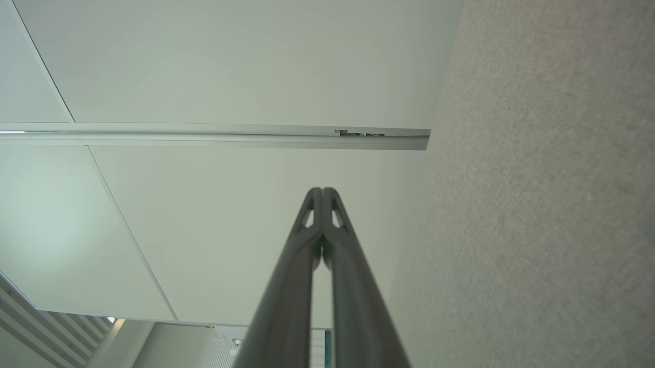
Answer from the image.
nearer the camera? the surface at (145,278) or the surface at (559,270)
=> Should be the surface at (559,270).
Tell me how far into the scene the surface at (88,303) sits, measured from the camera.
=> 116.7 cm.
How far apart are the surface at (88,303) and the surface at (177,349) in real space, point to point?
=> approx 157.7 cm
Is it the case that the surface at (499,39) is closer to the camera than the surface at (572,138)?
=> No.
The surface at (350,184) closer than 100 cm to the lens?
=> Yes.
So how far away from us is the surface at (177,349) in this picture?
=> Approximately 234.4 cm.
